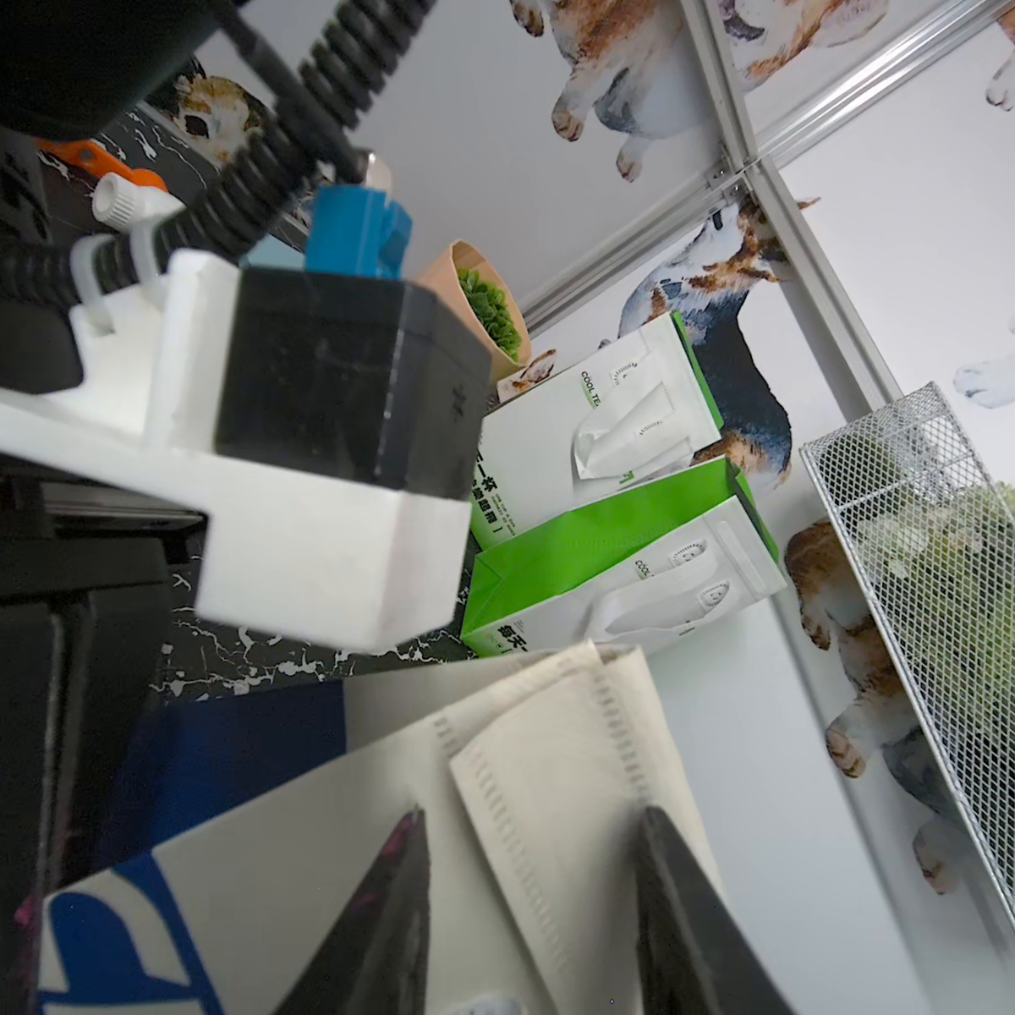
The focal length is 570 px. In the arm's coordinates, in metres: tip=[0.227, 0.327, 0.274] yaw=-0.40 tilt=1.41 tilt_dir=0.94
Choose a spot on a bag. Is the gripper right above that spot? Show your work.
Bag: at (653, 562)
Going straight down, the gripper lands at: (540, 838)
Error right in the picture ~ 0.238 m
Error up in the picture ~ 0.270 m
Picture right, in the arm's axes = (cos(yaw), sin(yaw)) = (cos(-0.40), sin(-0.40)) = (0.921, -0.389)
Picture up, in the arm's axes = (-sin(yaw), cos(yaw)) = (0.389, 0.921)
Move = error right * picture right + error up * picture up = 0.238 * (0.921, -0.389) + 0.270 * (0.389, 0.921) = (0.324, 0.156) m
New position = tip + move = (0.227, 0.327) + (0.324, 0.156) = (0.551, 0.483) m
Length of the move = sqrt(0.324**2 + 0.156**2) = 0.360 m
Lined up (within 0.02 m)? 0.360 >= 0.02, so no
